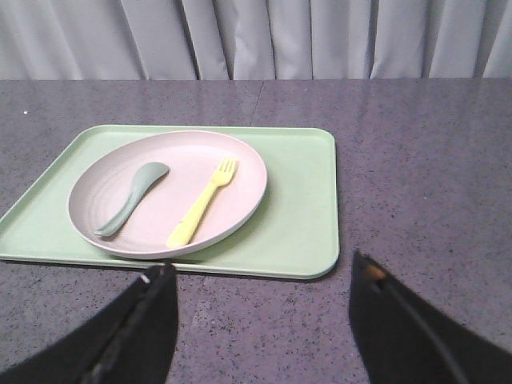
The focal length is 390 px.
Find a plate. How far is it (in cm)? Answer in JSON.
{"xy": [193, 154], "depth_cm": 53.0}
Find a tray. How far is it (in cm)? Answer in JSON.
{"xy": [286, 240], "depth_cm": 40.5}
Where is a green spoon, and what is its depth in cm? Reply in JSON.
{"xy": [150, 172], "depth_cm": 48.8}
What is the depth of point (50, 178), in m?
0.522
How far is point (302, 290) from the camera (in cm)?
36.0
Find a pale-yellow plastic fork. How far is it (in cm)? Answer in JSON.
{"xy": [221, 178], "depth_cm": 48.8}
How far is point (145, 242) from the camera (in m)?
0.415
